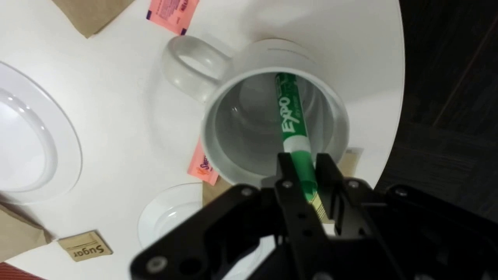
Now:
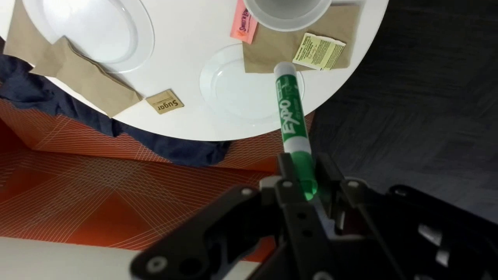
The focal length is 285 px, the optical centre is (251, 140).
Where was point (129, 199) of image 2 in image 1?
out of view
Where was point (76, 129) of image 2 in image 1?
out of view
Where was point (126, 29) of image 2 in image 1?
[42, 152]
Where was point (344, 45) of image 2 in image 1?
hidden
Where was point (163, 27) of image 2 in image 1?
[96, 154]
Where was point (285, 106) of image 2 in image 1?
moved
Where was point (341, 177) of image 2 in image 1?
on the gripper
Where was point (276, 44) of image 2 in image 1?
hidden
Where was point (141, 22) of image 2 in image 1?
[65, 145]
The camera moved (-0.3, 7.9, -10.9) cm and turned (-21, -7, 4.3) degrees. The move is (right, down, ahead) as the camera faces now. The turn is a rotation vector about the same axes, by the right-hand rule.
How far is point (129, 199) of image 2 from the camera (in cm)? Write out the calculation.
Same point in image 1: out of view, so can't triangulate
Depth ≈ 108.8 cm
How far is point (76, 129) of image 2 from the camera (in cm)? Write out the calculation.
Same point in image 1: out of view, so can't triangulate
Depth ≈ 107.4 cm
